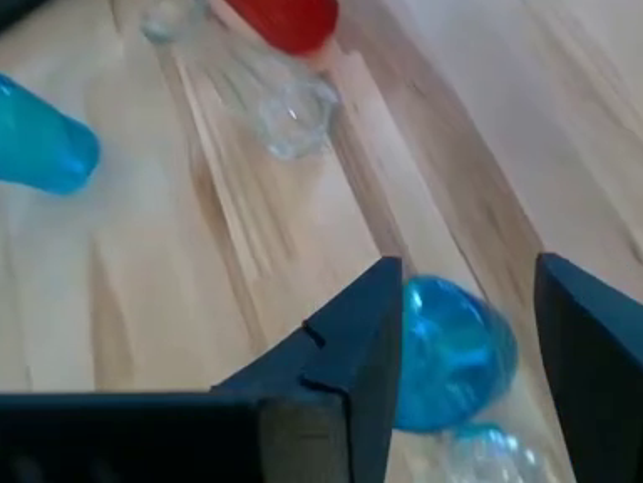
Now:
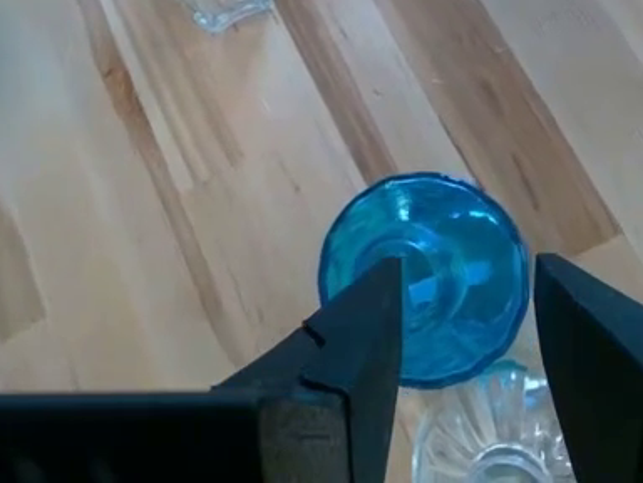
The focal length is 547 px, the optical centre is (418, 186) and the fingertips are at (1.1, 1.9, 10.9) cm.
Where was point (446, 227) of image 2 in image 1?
[440, 318]
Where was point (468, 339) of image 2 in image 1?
[458, 395]
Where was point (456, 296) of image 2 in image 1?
[444, 367]
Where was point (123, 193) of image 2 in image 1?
[204, 281]
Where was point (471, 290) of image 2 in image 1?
[455, 365]
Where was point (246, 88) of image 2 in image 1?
[304, 202]
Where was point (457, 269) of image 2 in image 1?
[442, 343]
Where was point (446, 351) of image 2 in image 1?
[439, 404]
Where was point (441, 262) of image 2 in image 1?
[432, 342]
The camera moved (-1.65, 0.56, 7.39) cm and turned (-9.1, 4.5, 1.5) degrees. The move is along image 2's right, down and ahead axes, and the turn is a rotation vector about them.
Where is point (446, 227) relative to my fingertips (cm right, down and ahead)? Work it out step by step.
Match in image 1: (440, 318)
Lens distortion: small
With the camera's turn undone = (440, 318) rotated by (9.1, -4.5, -1.5) degrees = (399, 229)
Parallax in x = 399 − 446 = -47 px
Pixels from centre = 399 − 418 = -19 px
Depth = (focal length × move right − pixels from centre × move ahead) / parallax = (547 × (-1.65) − (-19) × 7.39) / (-47) = (-902.55 − (-140.41)) / (-47) = -762.14 / (-47) = 16.2 cm
Right of the camera = (x − centre x) × depth / focal length = (446 − 418) × 16.2 / 547 = 0.8 cm
Down from the camera = (y − centre y) × depth / focal length = (227 − 186) × 16.2 / 547 = 1.2 cm
From the fingertips = (right, down, depth) − fingertips = (0.8, 1.2, 16.2) − (1.1, 1.9, 10.9) = (-0.3, -0.7, 5.3) cm
Between the fingers? no
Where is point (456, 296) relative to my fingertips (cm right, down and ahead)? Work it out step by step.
Match in image 1: (444, 367)
Lens distortion: small
With the camera's turn undone = (444, 367) rotated by (9.1, -4.5, -1.5) degrees = (404, 274)
Parallax in x = 404 − 456 = -52 px
Pixels from centre = 404 − 418 = -14 px
Depth = (focal length × move right − pixels from centre × move ahead) / parallax = (547 × (-1.65) − (-14) × 7.39) / (-52) = (-902.55 − (-103.46)) / (-52) = -799.09 / (-52) = 15.4 cm
Right of the camera = (x − centre x) × depth / focal length = (456 − 418) × 15.4 / 547 = 1.1 cm
Down from the camera = (y − centre y) × depth / focal length = (296 − 186) × 15.4 / 547 = 3.1 cm
From the fingertips = (right, down, depth) − fingertips = (1.1, 3.1, 15.4) − (1.1, 1.9, 10.9) = (0.0, 1.2, 4.5) cm
Between the fingers? no
